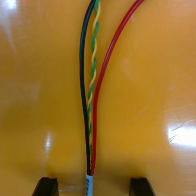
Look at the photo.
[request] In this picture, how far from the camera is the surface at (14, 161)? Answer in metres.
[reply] 0.097 metres.
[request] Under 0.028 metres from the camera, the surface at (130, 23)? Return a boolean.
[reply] False
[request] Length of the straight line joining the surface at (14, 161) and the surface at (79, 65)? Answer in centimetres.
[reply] 7.4 centimetres.
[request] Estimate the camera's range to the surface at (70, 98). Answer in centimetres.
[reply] 7.8 centimetres.
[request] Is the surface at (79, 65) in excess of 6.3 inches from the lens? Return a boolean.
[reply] False
